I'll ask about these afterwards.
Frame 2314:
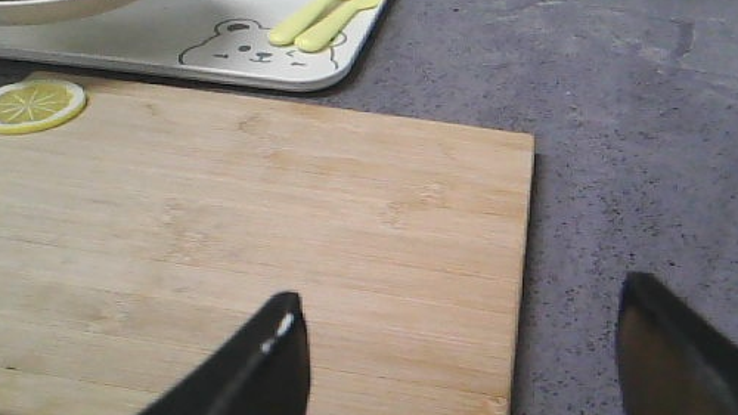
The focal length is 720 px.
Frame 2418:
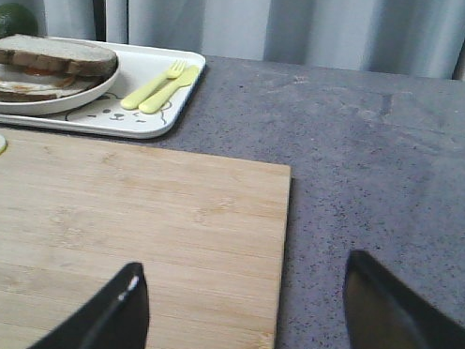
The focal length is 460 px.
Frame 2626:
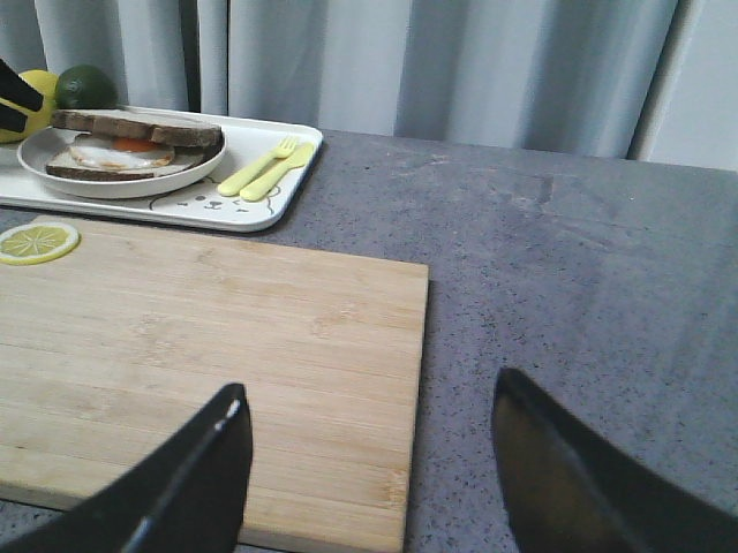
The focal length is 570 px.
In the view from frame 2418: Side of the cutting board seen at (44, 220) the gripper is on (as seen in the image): right
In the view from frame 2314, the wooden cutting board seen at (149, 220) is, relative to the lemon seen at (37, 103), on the right.
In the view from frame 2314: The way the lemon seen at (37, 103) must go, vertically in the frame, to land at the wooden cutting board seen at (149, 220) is down.
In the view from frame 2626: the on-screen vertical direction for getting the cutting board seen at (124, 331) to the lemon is up
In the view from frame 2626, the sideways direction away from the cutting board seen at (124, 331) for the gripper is right.
